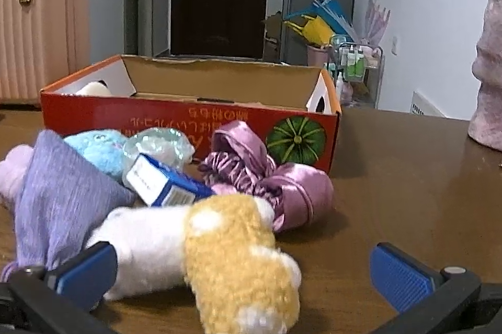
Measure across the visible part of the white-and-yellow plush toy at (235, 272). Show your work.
Actual size ≈ 5.4 cm
Endpoints: (192, 288), (285, 254)
Size in pixels = √((285 − 192)² + (288 − 254)²) = 99 px
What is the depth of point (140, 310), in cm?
22.0
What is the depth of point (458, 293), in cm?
7.5
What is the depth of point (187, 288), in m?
0.240
